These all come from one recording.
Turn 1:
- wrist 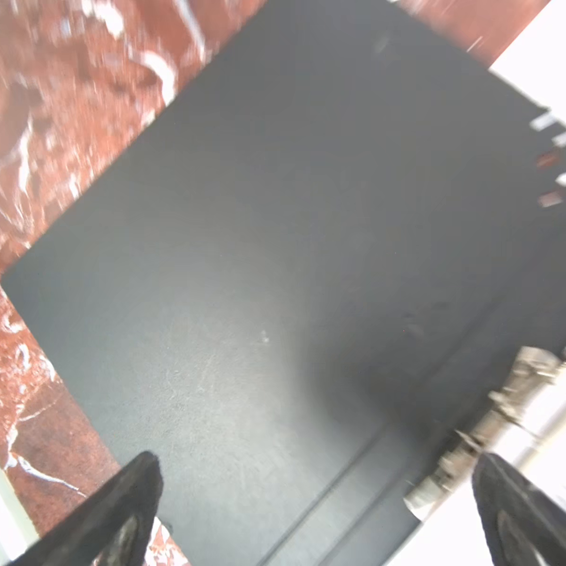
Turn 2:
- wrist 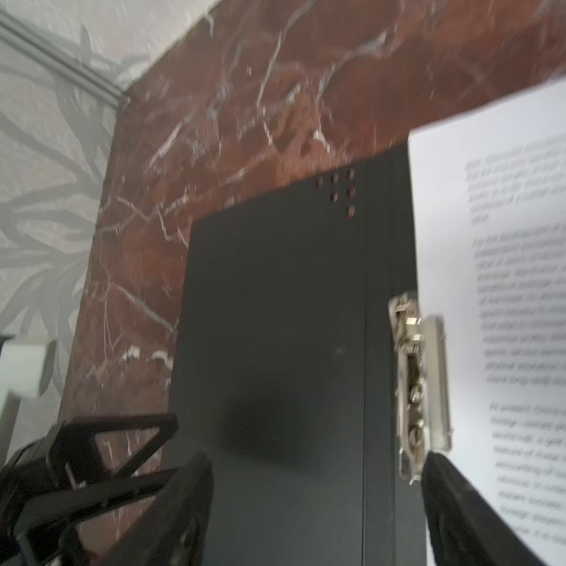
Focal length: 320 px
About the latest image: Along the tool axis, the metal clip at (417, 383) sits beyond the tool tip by 8.1 cm.
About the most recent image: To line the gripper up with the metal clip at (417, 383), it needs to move 6.2 cm right.
